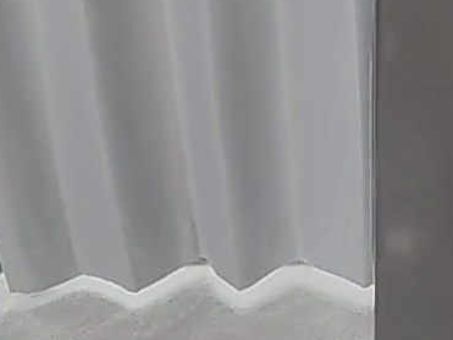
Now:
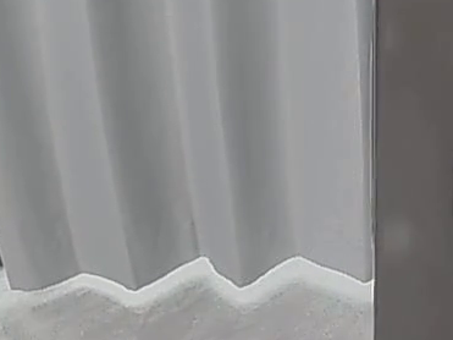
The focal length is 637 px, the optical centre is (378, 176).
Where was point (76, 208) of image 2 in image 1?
[74, 210]
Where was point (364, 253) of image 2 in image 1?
[365, 258]
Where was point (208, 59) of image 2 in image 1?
[205, 66]
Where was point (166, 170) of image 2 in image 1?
[163, 180]
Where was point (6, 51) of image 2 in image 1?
out of view
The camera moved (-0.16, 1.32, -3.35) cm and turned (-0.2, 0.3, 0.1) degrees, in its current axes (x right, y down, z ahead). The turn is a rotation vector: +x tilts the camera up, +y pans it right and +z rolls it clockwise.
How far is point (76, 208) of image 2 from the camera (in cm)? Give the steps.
Match in image 1: (74, 210)
Lens distortion: too large to triangulate
Depth by eye: about 107.6 cm
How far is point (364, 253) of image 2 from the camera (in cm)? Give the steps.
Match in image 1: (365, 258)
Lens distortion: small
Corrected for the turn = (365, 258) rotated by (0.2, -0.3, -0.1) degrees = (362, 256)
Shift in y = 256 - 253 = 3 px, too small to triangulate
Depth by eye: about 109.2 cm
